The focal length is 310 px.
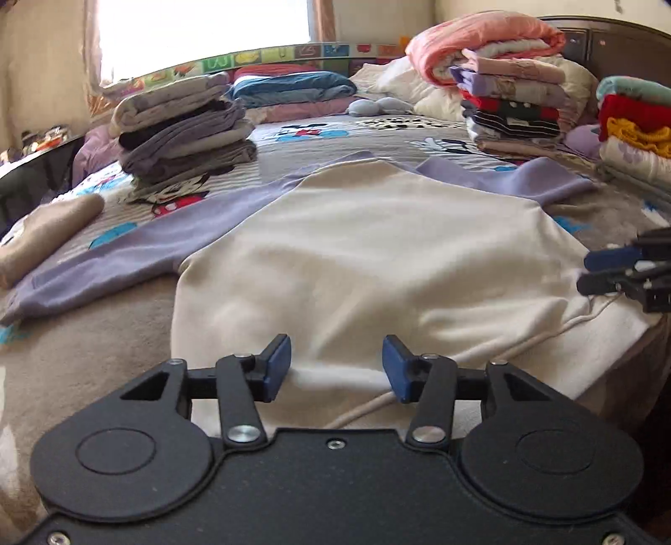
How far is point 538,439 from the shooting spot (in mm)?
50

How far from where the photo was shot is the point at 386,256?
0.195 m

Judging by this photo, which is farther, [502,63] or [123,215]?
[502,63]

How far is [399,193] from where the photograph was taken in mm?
277

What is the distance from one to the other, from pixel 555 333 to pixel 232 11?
2.037 metres

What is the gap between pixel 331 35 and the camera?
4.719 ft

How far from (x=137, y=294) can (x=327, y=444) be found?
19.5cm

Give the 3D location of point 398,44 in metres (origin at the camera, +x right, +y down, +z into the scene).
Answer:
(0.372, -1.366, 1.509)

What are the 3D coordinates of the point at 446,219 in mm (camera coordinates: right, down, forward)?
(86, -40, 234)

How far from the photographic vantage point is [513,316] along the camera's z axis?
0.495ft

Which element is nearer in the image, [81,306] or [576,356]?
[576,356]

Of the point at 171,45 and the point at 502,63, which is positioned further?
the point at 171,45

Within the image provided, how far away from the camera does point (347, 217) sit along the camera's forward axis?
24.0 cm

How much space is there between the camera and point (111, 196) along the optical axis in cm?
38.3

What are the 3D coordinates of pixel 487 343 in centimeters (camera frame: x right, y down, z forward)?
(7.4, 3.6, 13.7)

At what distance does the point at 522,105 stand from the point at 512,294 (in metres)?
0.533

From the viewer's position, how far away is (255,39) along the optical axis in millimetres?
1362

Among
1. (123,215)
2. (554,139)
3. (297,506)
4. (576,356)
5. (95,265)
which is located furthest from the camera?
(554,139)

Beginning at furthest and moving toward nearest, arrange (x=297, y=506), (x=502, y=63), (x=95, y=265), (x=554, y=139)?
(x=554, y=139), (x=502, y=63), (x=95, y=265), (x=297, y=506)

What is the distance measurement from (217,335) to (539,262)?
213 millimetres

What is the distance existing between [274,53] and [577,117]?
55.47 inches

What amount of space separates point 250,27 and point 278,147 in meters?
1.529

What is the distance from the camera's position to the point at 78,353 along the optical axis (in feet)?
0.473
